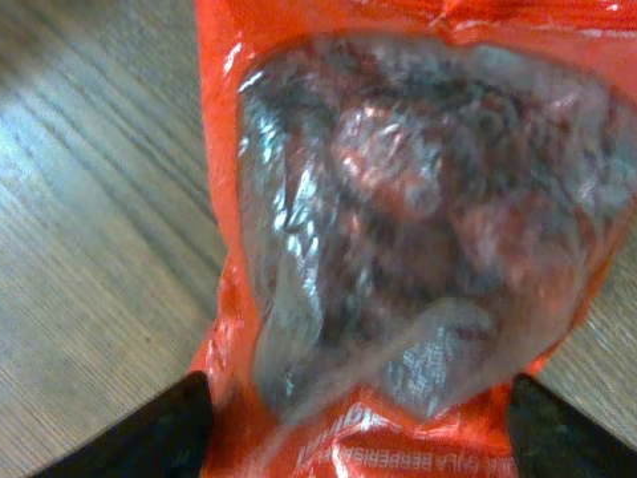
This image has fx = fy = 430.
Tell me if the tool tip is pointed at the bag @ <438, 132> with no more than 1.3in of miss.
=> Nope
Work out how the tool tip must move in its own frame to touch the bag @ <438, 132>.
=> 0.7in to the right / 2.1in up / 0.8in forward
